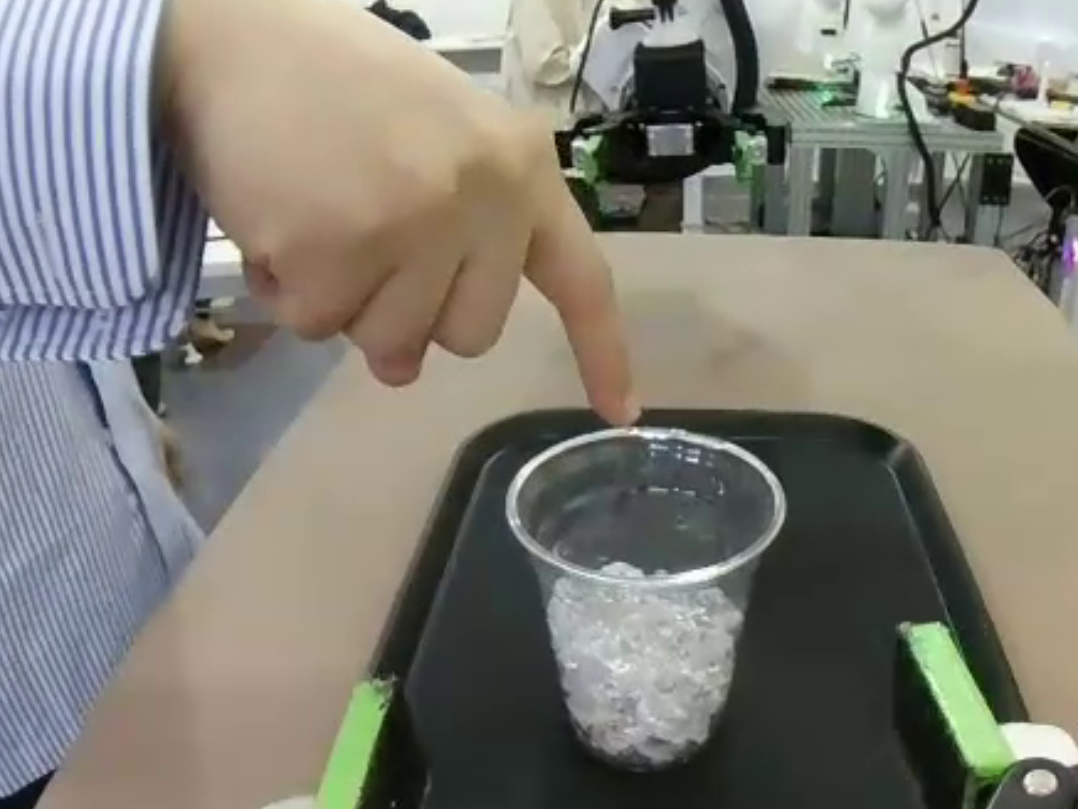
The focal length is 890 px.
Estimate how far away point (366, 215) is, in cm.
19.8
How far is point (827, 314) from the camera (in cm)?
71.5
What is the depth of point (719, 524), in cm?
32.5
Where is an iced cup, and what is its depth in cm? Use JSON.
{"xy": [645, 585], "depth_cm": 26.5}
